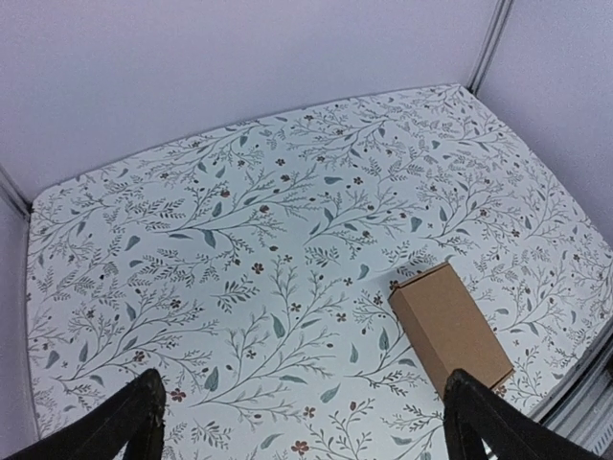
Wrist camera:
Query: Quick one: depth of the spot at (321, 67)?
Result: Estimated at 61.6 cm.
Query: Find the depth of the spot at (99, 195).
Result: 52.1 cm from the camera.
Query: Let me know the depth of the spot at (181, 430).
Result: 32.7 cm, roughly.
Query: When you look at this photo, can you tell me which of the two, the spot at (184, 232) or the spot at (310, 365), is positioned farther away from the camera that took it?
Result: The spot at (184, 232) sits farther back.
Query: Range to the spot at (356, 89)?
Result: Roughly 70.2 cm from the viewpoint.
